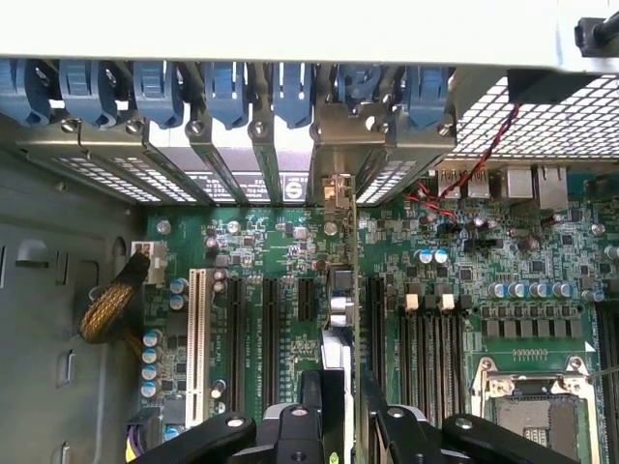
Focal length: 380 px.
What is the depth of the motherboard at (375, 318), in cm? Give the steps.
True span ≈ 27.5 cm
Edge pixels: (145, 306), (597, 330)
Span in pixels = √((597 - 145)² + (330 - 306)²) = 453 px
Depth = focal length × true span / span in pixels = 380 × 27.5 / 453 = 23.1 cm
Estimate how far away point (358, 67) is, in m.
0.111
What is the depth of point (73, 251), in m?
0.167
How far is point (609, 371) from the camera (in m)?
0.211
